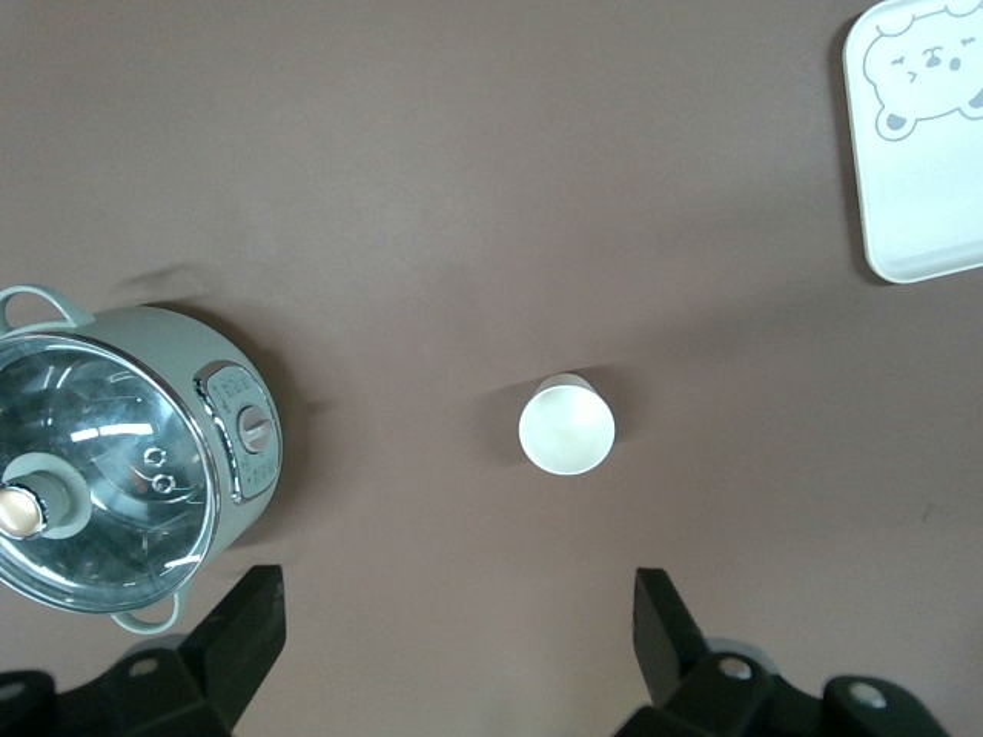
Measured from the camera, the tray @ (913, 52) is 46.8 centimeters away.
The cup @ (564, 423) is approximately 7.6 centimeters in width.
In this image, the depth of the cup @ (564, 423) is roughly 48.1 centimeters.
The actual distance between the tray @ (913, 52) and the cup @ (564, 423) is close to 40.3 centimeters.
